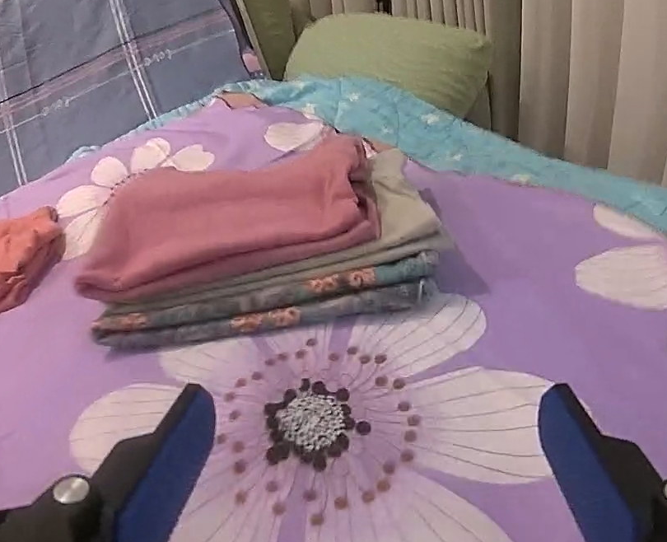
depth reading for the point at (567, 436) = 91 mm
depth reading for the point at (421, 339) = 271 mm
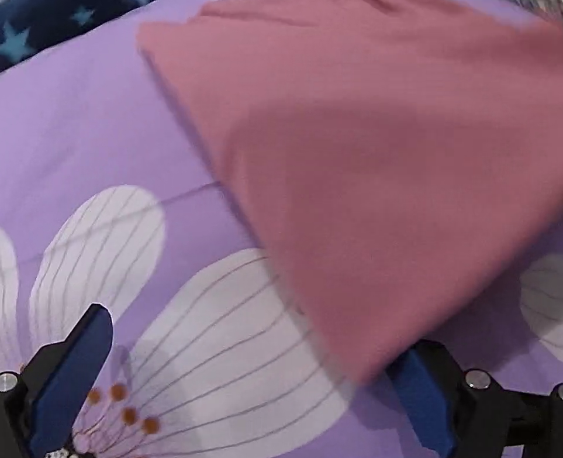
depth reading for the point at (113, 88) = 214 mm
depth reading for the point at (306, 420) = 105 mm
